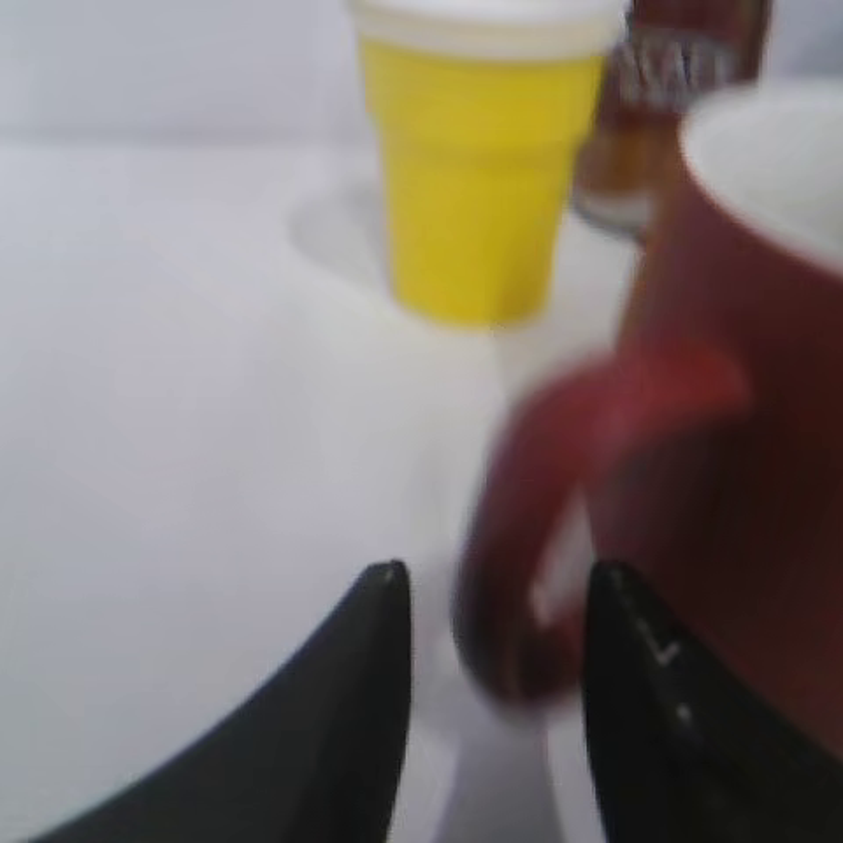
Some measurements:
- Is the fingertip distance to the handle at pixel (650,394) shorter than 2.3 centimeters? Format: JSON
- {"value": false}
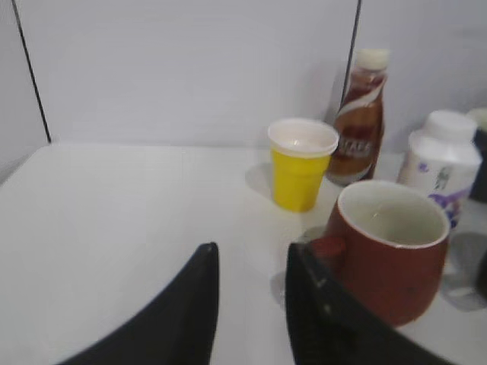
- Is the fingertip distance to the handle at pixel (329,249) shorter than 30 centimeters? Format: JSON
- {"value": true}
